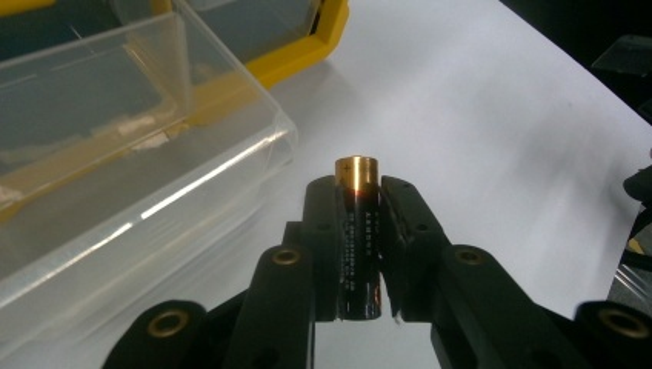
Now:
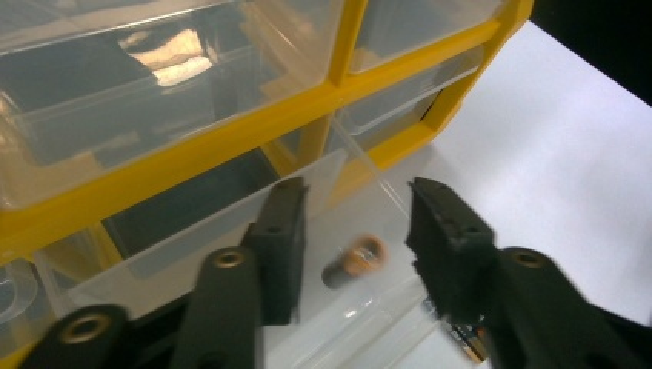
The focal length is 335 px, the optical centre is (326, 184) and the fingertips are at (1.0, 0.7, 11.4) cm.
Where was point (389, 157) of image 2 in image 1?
[276, 68]
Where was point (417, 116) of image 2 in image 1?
[307, 27]
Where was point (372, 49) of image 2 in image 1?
out of view
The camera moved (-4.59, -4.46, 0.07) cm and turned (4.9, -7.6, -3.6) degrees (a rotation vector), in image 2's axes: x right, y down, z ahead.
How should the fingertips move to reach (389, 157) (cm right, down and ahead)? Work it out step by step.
Match in image 1: (276, 68)
Lens distortion: small
Corrected for the turn = (276, 68) rotated by (-4.9, 7.6, 3.6) degrees = (328, 99)
Shift in x = 328 - 389 = -61 px
Pixels from centre = 328 - 326 = 2 px
Depth = (focal length * move right - pixels from centre * move ahead) / shift = (335 * (-4.59) - 2 * 0.07) / (-61) = (-1537.65 - 0.14) / (-61) = -1537.79 / (-61) = 25.2 cm
Right of the camera = (x - centre x) * depth / focal length = (389 - 326) * 25.2 / 335 = 4.7 cm
Down from the camera = (y - centre y) * depth / focal length = (157 - 184) * 25.2 / 335 = -2.0 cm
From the fingertips = (right, down, depth) - fingertips = (4.7, -2.0, 25.2) - (1.0, 0.7, 11.4) = (3.7, -2.7, 13.8) cm
Between the fingers? no
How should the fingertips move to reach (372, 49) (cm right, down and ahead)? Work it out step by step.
Match in image 1: out of view, so can't triangulate
Depth by eye: about 14.1 cm
Right of the camera = (x - centre x) * depth / focal length = (372 - 326) * 14.1 / 335 = 1.9 cm
Down from the camera = (y - centre y) * depth / focal length = (49 - 184) * 14.1 / 335 = -5.7 cm
From the fingertips = (right, down, depth) - fingertips = (1.9, -5.7, 14.1) - (1.0, 0.7, 11.4) = (0.9, -6.4, 2.7) cm
Between the fingers? no
